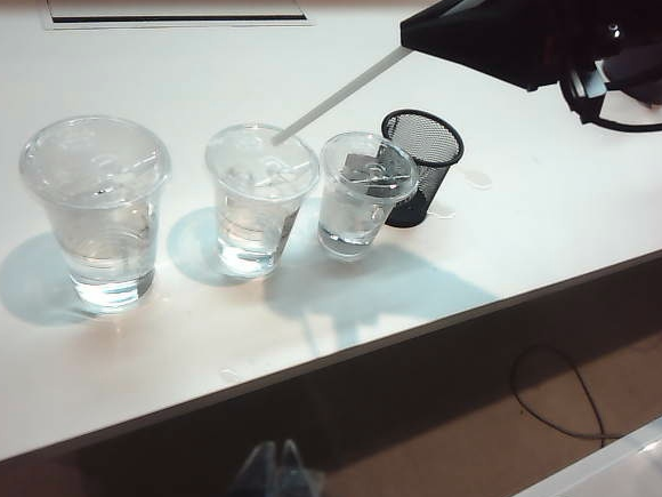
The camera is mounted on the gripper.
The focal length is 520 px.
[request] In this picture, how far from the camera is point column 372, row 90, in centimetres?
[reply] about 76.8 cm
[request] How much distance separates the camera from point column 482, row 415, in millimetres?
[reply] about 1198 mm
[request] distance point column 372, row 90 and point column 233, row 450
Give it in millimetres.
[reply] about 724 mm
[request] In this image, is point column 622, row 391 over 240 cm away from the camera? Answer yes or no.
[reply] no
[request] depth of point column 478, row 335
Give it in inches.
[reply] about 53.0 in
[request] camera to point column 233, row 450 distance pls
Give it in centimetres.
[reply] about 101.7 cm
